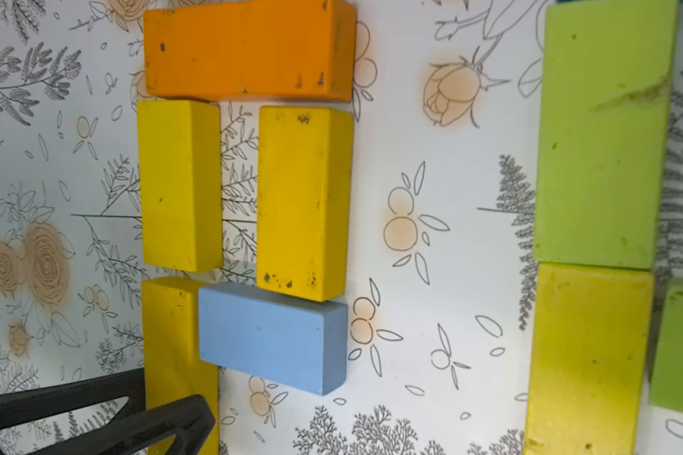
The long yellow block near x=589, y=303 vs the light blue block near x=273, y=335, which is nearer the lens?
long yellow block
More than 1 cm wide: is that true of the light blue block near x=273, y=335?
Yes
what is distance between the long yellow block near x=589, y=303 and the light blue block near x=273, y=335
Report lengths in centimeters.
10.9
